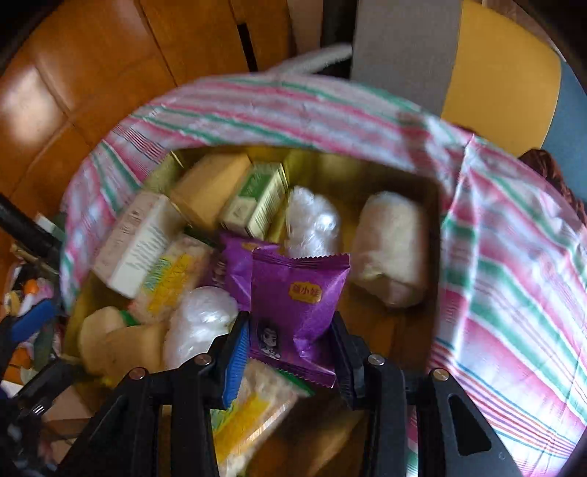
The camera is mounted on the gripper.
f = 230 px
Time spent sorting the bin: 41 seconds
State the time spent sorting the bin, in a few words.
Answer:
41 seconds
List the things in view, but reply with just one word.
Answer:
packets
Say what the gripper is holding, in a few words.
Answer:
a purple packet
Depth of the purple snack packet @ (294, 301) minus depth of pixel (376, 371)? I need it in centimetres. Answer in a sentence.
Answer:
The purple snack packet @ (294, 301) sits 2.5 centimetres further back.
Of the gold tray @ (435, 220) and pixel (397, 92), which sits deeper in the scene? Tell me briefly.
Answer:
Pixel (397, 92), I'd say.
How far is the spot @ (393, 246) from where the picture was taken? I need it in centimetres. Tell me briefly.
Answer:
Looks like 13.2 centimetres.
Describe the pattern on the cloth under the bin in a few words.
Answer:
pink, green and white stripes
